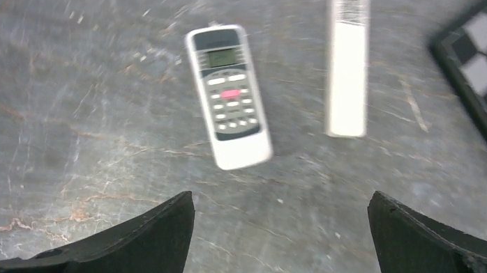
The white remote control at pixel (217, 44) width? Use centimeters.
~5.4 centimeters
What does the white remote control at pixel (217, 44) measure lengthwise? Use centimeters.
~13.3 centimeters
